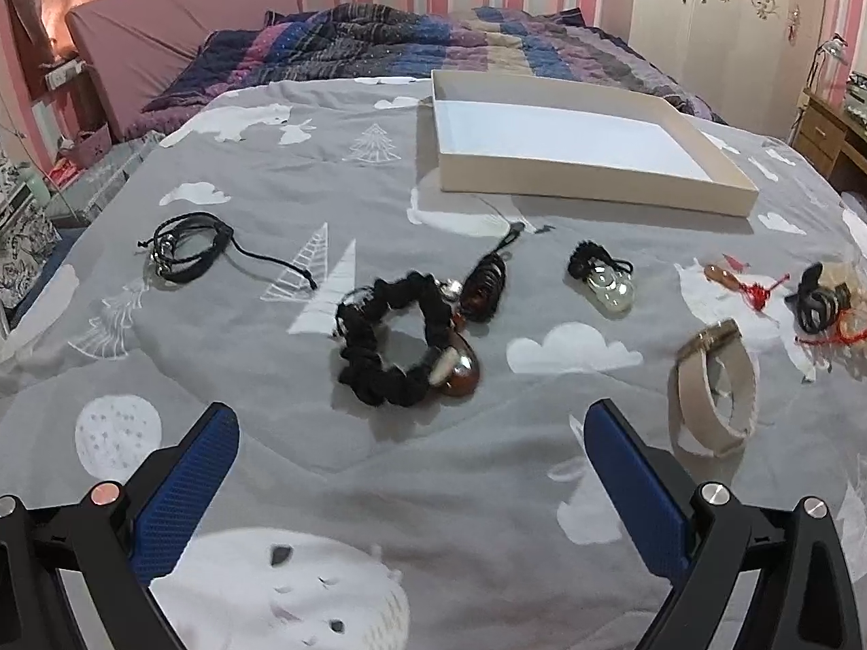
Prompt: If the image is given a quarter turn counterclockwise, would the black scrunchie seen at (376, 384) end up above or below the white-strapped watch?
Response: below

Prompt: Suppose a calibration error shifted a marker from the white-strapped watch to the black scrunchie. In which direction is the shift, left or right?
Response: left

